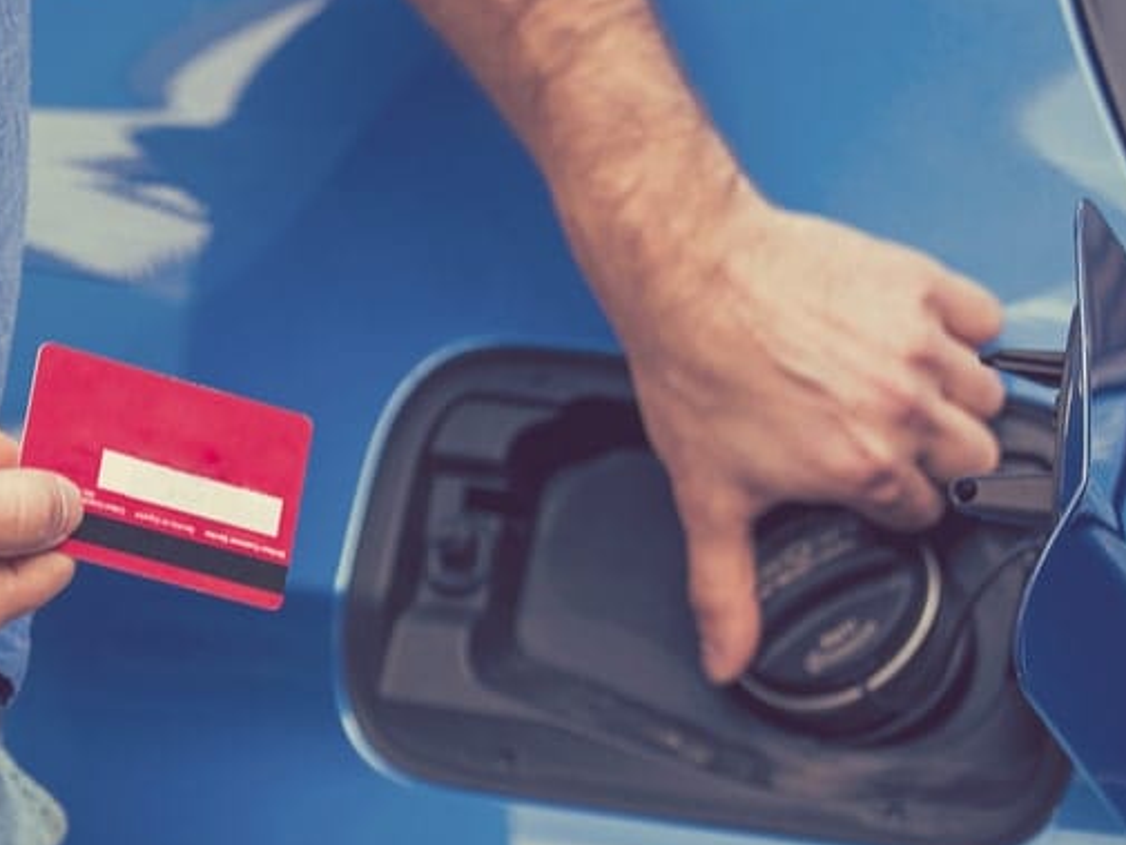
Edge to edge, how wide is the gas cap at <850, 627> in centimetres?
Answer: I'd put it at 7.3 centimetres.
Camera-to-red credit card at <170, 473> range in centimetres?
Answer: It's 95.7 centimetres away.
Please report the distance between the lens and the gas cap at <850, 627>. (in centimetres)
Answer: It's about 104.5 centimetres away.
What length does the red credit card at <170, 473> have in centimetres?
Answer: I'd say 8.1 centimetres.
How much is the distance from the gas cap at <850, 627> to the red credit card at <170, 473> in centimetres?
Answer: Around 22.0 centimetres.
